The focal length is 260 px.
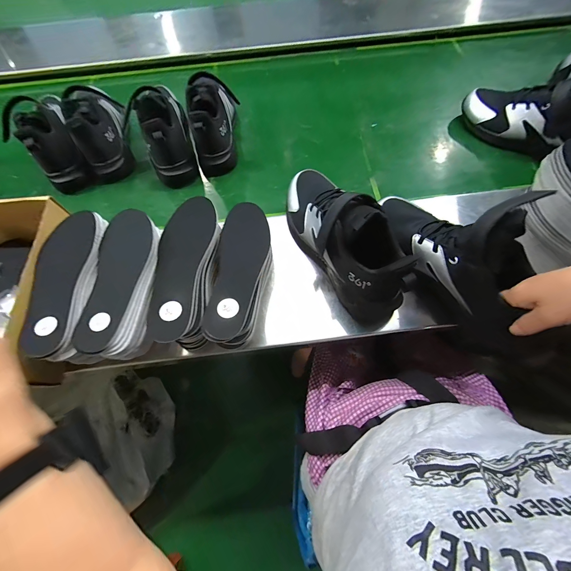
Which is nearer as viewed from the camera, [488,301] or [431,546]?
[431,546]

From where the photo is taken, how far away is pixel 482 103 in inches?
20.63

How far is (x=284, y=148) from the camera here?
57.4 centimetres

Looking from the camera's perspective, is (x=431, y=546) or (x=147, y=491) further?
(x=147, y=491)

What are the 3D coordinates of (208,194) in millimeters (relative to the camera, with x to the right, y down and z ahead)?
(-157, -186, 532)

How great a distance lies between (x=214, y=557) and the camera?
2.743ft

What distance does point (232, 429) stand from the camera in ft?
3.290

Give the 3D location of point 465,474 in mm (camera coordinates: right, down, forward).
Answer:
(139, 146, 202)

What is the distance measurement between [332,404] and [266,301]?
0.659 feet

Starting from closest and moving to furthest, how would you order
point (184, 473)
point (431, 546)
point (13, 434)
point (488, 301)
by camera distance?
1. point (431, 546)
2. point (13, 434)
3. point (488, 301)
4. point (184, 473)

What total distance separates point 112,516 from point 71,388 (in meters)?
0.792

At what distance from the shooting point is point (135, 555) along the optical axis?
20.4cm

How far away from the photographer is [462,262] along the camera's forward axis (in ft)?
1.039

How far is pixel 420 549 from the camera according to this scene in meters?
0.158

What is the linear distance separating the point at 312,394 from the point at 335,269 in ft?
0.746

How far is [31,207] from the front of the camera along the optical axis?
1.278ft

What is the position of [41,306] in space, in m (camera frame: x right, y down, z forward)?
(-0.306, 0.027, 0.327)

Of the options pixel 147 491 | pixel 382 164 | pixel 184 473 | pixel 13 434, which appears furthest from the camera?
pixel 184 473

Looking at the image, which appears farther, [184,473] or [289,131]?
[184,473]

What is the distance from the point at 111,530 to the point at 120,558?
2.0cm

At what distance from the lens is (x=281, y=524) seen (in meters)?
0.883

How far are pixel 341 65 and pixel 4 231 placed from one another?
79.8cm

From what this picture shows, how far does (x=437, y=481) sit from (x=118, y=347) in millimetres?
350
